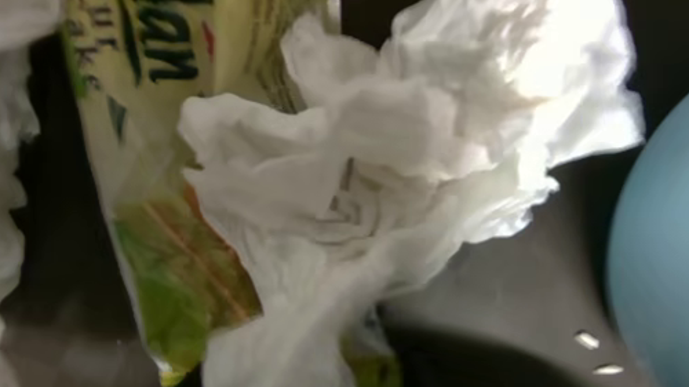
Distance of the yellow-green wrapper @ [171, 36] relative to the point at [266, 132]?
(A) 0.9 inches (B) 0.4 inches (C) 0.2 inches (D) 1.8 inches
(A)
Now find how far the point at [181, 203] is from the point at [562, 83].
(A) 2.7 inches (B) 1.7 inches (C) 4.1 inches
(A)
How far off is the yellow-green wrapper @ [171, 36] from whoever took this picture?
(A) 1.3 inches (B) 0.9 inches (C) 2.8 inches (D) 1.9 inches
(C)
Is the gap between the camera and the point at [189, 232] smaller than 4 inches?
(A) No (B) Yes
(B)
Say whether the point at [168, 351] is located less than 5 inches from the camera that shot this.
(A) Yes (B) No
(A)
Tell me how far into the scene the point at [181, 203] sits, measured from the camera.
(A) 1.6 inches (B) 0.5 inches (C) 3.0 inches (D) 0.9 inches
(C)
